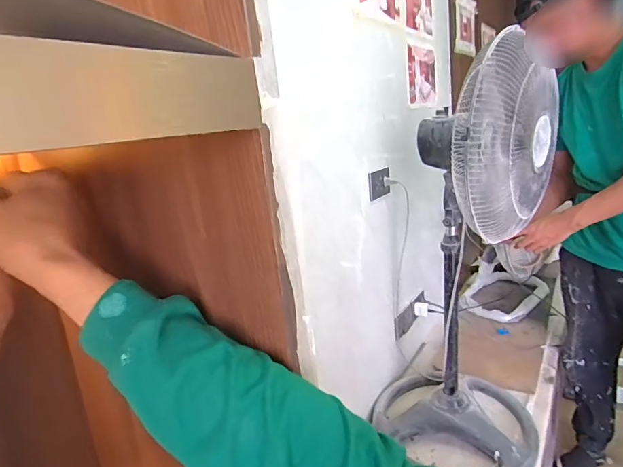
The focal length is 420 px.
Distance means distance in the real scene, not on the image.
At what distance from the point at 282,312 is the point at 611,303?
1.295 metres

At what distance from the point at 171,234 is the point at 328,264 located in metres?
0.697

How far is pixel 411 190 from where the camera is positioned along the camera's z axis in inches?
61.27

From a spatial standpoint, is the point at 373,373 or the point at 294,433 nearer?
the point at 294,433

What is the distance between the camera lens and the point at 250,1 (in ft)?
0.785

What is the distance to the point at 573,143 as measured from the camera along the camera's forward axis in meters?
1.244

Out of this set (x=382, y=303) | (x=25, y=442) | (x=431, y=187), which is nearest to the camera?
(x=25, y=442)

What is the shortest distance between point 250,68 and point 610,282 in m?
1.347

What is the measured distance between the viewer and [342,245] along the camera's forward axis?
3.534 ft

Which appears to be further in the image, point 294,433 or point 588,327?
point 588,327

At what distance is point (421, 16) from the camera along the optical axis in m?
1.410

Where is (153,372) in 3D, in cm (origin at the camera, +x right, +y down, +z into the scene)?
(-9.8, 8.7, 26.8)

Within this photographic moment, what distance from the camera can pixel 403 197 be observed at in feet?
4.005

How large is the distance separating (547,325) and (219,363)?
158.6 cm

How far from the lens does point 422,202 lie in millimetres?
1559

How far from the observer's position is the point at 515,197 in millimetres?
768

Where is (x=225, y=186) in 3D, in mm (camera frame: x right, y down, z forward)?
(-58, -32, 286)

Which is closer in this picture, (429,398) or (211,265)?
(211,265)

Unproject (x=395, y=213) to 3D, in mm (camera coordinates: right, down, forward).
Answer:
(252, -60, 1248)

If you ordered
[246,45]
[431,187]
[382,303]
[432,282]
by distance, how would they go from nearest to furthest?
[246,45] < [382,303] < [431,187] < [432,282]

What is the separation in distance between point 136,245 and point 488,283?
5.536ft

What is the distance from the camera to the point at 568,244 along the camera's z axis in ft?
4.226

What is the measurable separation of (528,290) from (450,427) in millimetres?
843
